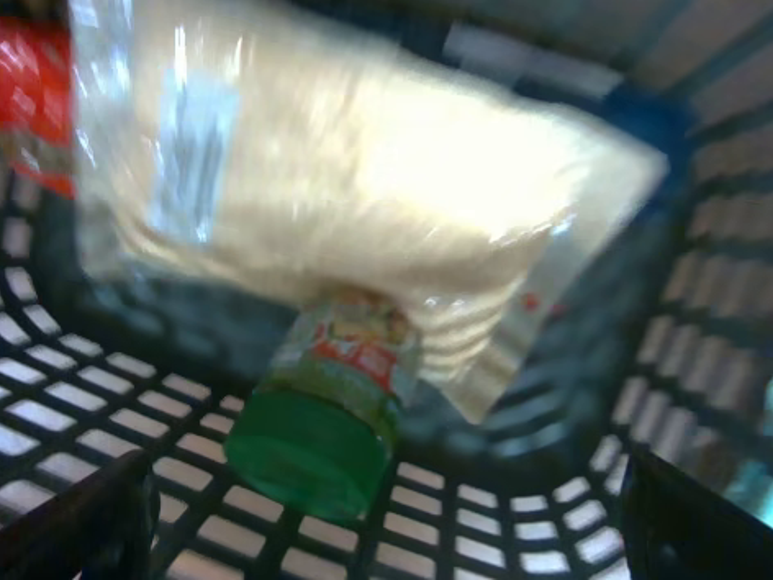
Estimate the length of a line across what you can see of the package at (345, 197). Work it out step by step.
Real size ≈ 22.6 cm
Endpoints: (76, 95), (568, 282)
Size in the image = √((568 - 76)² + (282 - 95)²) = 526 px
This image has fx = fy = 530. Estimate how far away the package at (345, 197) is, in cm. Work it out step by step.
Depth = focal length · real size / size in the image = 530 · 22.6 / 526 = 22.8 cm
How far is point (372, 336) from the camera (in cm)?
22.9
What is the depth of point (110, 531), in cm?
7.9
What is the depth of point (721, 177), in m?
0.255
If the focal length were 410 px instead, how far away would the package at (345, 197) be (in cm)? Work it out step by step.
Depth = focal length · real size / size in the image = 410 · 22.6 / 526 = 17.6 cm
